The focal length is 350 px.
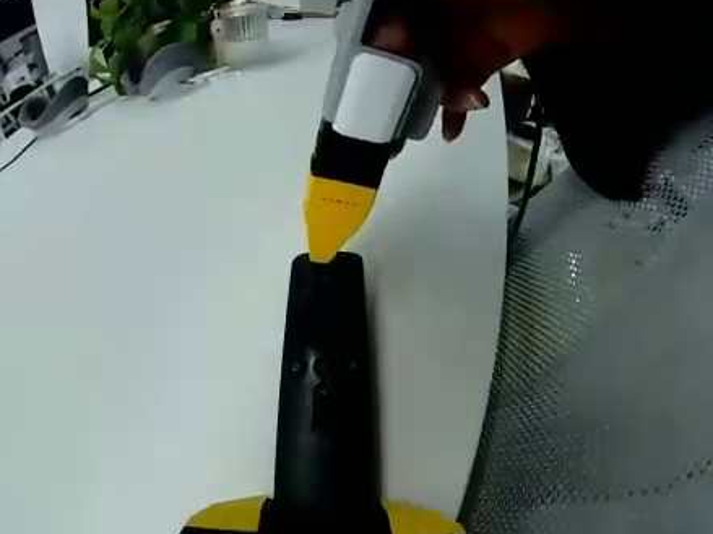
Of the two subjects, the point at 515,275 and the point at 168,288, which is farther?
the point at 515,275

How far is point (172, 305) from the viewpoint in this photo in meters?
0.167

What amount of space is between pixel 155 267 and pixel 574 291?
239 mm

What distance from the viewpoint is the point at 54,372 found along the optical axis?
5.18 inches

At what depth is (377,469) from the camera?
0.119 m

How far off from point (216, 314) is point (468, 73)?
0.163m

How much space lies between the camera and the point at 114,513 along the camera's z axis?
0.090 m

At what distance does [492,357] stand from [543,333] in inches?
1.24

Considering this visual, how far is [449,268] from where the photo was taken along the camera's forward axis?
196 millimetres

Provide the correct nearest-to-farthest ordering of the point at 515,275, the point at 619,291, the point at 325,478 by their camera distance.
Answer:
1. the point at 325,478
2. the point at 619,291
3. the point at 515,275

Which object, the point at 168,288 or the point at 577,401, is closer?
the point at 577,401

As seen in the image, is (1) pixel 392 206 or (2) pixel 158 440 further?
(1) pixel 392 206

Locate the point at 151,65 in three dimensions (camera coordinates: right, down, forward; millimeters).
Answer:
(-283, -315, 376)

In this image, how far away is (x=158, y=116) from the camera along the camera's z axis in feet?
1.207

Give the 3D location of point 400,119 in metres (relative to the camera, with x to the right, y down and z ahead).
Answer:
(0.015, -0.048, 0.104)

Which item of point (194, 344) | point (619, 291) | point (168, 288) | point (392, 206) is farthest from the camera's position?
point (392, 206)

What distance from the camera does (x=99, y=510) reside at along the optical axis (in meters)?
0.089

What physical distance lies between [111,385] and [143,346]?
27 mm

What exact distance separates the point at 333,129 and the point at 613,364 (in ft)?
0.464

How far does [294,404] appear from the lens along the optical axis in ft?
0.397

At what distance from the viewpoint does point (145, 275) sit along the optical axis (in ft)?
0.596

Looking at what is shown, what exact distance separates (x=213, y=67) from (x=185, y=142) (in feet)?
1.022

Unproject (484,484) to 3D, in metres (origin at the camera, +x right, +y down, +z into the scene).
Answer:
(0.059, 0.091, 0.120)
